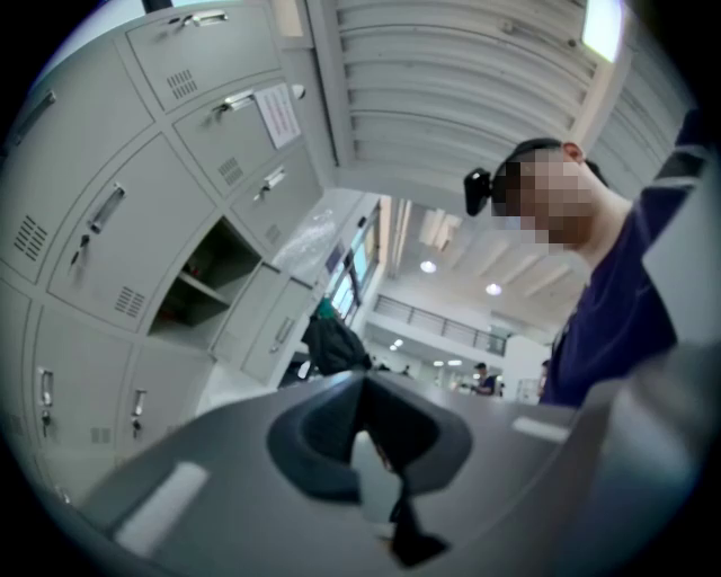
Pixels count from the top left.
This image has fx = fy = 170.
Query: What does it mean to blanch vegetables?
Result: Briefly boil, then chill in ice water
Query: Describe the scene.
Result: A tilted fisheye view shows a bright indoor space with grey metal lockers along the left side. A person in a dark blue shirt with a device strapped to their head stands at the right. Further back there are windows, a railing and ceiling lights.
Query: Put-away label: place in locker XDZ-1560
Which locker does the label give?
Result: XDZ-1560
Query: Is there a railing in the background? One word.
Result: Yes
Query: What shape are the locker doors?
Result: The locker doors are rectangular.
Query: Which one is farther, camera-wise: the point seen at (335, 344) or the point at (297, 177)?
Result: The point at (297, 177) lies farther out.
